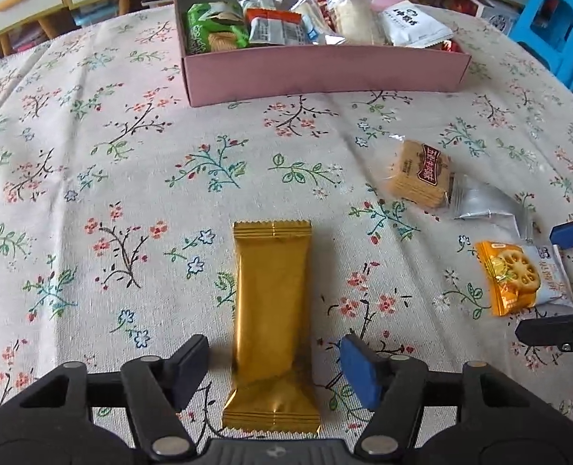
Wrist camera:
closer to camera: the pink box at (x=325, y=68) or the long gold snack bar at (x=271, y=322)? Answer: Looks like the long gold snack bar.
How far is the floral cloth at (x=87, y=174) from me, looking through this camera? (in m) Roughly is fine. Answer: 0.21 m from the camera.
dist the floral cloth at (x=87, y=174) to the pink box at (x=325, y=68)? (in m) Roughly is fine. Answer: I'd say 0.19 m.
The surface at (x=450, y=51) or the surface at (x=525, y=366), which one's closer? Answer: The surface at (x=525, y=366) is in front.
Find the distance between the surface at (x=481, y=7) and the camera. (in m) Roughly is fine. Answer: I'd say 1.04 m.
